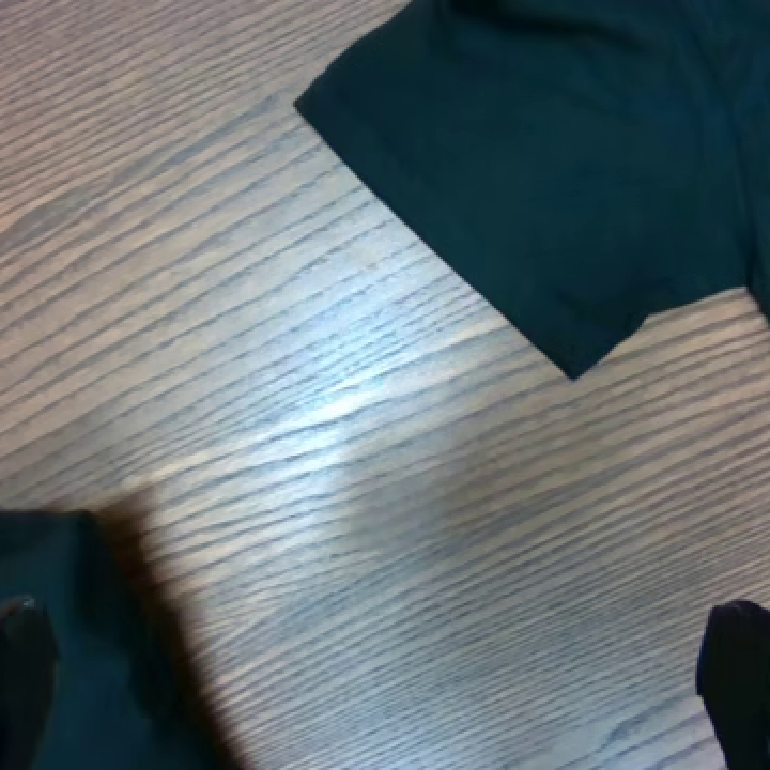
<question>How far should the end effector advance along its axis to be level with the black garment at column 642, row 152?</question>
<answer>Around 0.210m forward.</answer>
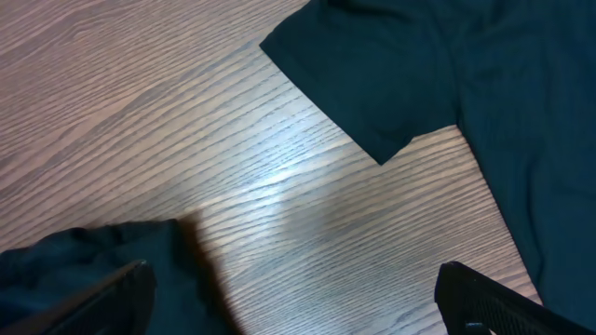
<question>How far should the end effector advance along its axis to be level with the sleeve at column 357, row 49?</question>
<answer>Around 0.219m forward.</answer>
